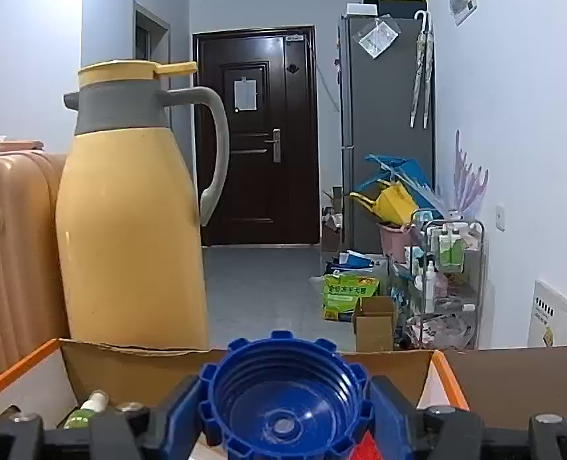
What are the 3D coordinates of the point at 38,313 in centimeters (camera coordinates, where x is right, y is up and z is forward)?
(-23.2, -7.6, 42.2)

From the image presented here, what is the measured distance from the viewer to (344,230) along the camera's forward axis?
313.1cm

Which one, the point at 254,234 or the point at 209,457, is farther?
the point at 254,234

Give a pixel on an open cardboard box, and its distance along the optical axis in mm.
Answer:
(446, 378), 313 mm

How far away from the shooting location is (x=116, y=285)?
41.0 cm

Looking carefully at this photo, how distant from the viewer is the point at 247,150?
4.576 meters

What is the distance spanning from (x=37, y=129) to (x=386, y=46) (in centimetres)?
209.8

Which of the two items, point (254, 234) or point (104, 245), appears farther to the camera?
point (254, 234)

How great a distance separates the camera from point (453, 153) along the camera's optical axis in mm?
2368

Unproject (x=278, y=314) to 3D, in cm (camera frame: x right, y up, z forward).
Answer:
(-3.3, -51.5, 298.5)

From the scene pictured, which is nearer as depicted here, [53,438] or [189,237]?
[53,438]

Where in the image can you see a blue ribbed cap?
(282, 412)

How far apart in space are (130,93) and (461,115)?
6.928 ft

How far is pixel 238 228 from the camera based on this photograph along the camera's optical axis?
15.316ft

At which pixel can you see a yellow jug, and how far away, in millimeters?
[133,217], 407 millimeters

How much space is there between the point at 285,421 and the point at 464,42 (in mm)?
2280

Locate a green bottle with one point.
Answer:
(83, 409)

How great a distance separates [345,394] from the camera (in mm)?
135

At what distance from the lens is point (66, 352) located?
397mm

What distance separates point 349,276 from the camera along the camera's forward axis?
8.929ft

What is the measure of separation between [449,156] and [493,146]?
0.724 meters
